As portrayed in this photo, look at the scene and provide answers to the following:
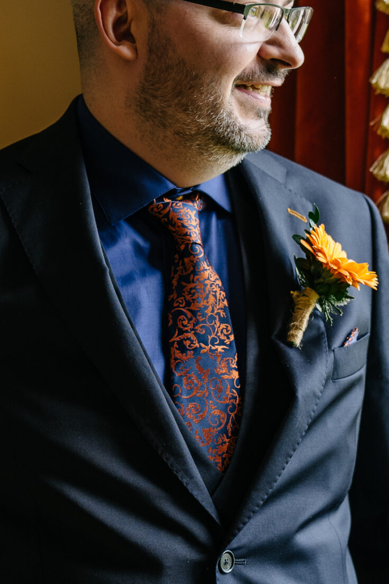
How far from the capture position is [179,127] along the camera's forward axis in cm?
108

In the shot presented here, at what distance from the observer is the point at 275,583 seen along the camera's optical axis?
988mm

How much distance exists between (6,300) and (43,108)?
1076mm

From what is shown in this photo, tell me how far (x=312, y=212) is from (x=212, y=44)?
25cm

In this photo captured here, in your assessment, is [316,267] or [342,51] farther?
[342,51]

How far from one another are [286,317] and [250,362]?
84 mm

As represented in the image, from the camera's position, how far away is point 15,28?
196 cm

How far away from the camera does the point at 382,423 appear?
3.96ft

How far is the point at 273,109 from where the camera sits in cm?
160

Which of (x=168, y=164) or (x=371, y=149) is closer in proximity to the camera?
(x=168, y=164)

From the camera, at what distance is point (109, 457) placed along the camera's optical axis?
0.95 m

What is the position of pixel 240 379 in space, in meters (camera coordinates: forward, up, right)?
(1.05, -0.11, 0.05)

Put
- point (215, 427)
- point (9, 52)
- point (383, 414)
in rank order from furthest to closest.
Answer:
point (9, 52)
point (383, 414)
point (215, 427)

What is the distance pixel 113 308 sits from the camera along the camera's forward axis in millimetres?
979

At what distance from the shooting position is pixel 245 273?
112cm

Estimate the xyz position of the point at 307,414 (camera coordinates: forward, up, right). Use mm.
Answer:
(1028, -145, 133)

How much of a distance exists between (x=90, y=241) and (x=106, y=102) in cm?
23

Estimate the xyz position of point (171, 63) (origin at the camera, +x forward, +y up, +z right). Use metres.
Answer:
(1.09, 0.29, -0.03)

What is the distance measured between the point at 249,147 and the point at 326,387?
12.4 inches

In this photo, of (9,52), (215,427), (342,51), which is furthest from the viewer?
(9,52)

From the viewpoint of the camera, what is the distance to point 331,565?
107cm

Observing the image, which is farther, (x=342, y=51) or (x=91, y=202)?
(x=342, y=51)

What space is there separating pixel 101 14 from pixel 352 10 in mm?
442
